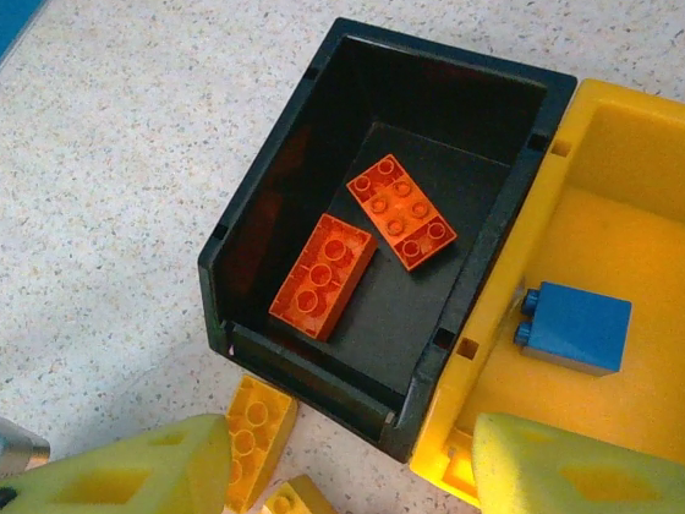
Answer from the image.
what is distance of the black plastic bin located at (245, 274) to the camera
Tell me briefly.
The camera is 24.6 cm from the black plastic bin located at (245, 274).
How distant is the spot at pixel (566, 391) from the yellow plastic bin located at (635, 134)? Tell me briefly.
About 12.2 cm apart.
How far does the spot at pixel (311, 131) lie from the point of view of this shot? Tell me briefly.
The camera is 24.6 cm from the spot at pixel (311, 131).
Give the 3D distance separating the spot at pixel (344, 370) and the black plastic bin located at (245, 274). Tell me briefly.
approx 7.3 cm
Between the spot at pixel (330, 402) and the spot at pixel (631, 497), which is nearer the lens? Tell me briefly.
The spot at pixel (631, 497) is closer.
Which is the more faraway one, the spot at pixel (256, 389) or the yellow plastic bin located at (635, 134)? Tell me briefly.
I'd go with the spot at pixel (256, 389).
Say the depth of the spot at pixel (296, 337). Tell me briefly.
26.8 cm, roughly.
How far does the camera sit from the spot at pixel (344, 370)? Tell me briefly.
Approximately 25.7 cm.
